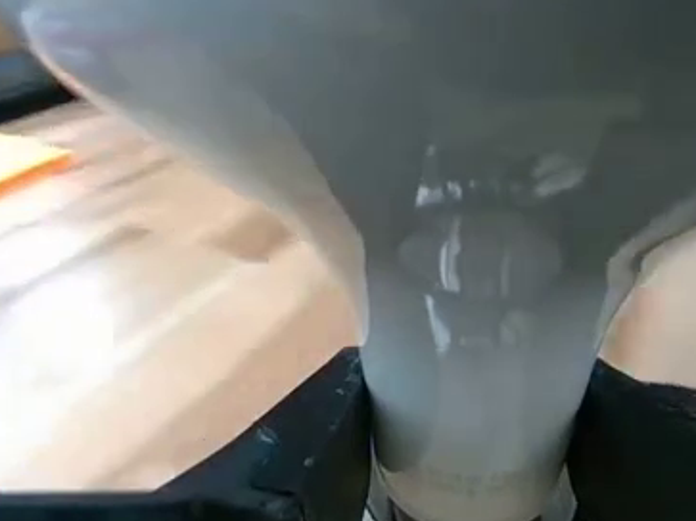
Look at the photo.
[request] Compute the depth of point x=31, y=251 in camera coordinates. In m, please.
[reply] 0.317 m
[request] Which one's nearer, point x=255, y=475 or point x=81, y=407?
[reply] point x=255, y=475
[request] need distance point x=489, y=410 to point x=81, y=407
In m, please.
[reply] 0.195 m
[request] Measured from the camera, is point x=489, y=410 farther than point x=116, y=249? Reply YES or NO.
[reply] NO
